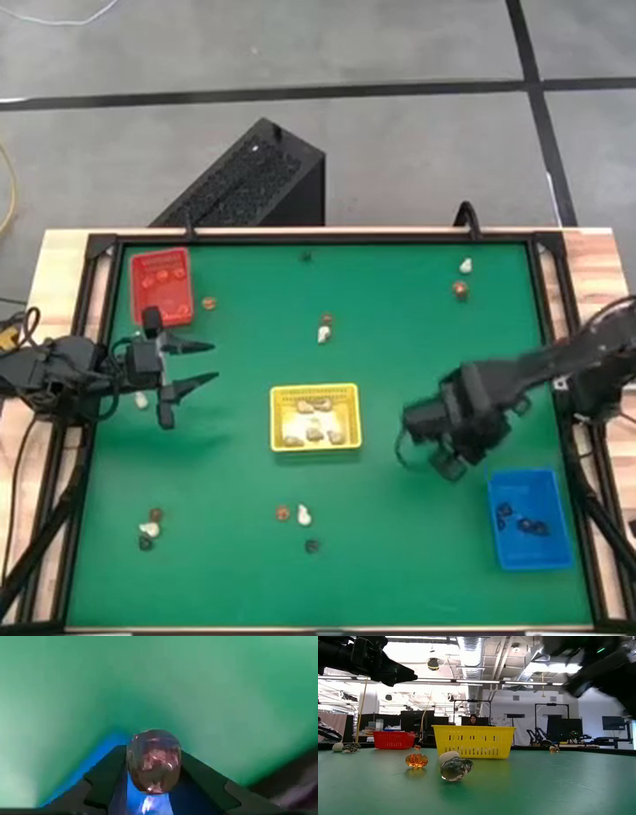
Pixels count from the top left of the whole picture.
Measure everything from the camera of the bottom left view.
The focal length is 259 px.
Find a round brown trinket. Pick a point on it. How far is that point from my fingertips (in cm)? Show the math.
Where the fingertips would meet: pixel (148, 756), depth ≈ 10.9 cm
Round brown trinket: pixel (153, 760), depth ≈ 7.7 cm
Ahead = object depth - fingertip depth = 7.7 - 10.9 = -3.2 cm
Right of the fingertips ≈ -0.1 cm
Down from the fingertips ≈ -0.4 cm
Distance = sqrt(ahead^2 + right^2 + down^2) = sqrt((-3.2)^2 + (-0.1)^2 + (-0.4)^2) = 3.2 cm
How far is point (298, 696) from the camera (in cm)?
17.5
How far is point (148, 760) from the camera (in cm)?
7.7
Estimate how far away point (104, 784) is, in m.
0.071
